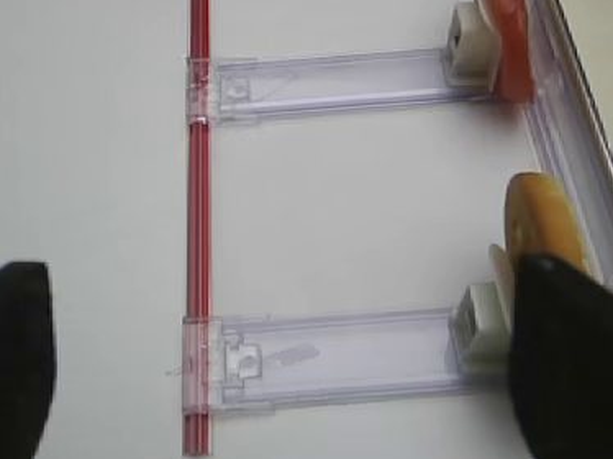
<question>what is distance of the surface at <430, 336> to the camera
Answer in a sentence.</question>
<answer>The distance between the lens and the surface at <430, 336> is 34.3 centimetres.</answer>
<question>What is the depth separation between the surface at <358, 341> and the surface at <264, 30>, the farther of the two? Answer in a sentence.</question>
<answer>The depth of the surface at <264, 30> exceeds that of the surface at <358, 341> by 7.8 centimetres.</answer>
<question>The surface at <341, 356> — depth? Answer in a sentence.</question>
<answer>Relative to the camera, the surface at <341, 356> sits at a depth of 34.0 centimetres.</answer>
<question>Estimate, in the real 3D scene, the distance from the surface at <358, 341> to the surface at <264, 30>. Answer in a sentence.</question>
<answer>Between the surface at <358, 341> and the surface at <264, 30>, the distance is 17.6 centimetres.</answer>
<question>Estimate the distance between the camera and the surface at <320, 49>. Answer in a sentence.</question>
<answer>The estimated depth of the surface at <320, 49> from the camera is 41.5 centimetres.</answer>
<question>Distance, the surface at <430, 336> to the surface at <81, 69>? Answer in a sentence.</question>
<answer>Measured point to point, the surface at <430, 336> and the surface at <81, 69> are 22.2 centimetres apart.</answer>
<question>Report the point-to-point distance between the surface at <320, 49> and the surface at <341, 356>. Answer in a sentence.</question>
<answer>The surface at <341, 356> lies at a distance from the surface at <320, 49> of about 16.4 centimetres.</answer>
